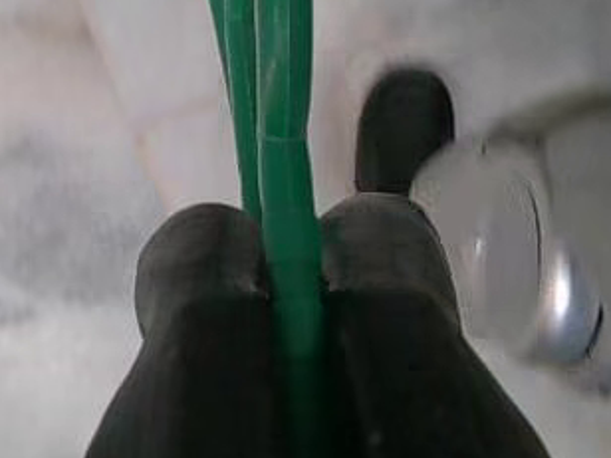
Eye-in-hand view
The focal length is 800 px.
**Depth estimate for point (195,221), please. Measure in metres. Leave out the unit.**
0.086

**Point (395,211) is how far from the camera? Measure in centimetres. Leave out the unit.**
9.3

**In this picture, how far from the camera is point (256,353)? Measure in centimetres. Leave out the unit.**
6.7

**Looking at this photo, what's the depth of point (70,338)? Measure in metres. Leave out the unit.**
0.625

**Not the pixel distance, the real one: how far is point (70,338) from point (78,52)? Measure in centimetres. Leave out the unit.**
22.5

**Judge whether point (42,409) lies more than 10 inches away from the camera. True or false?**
True

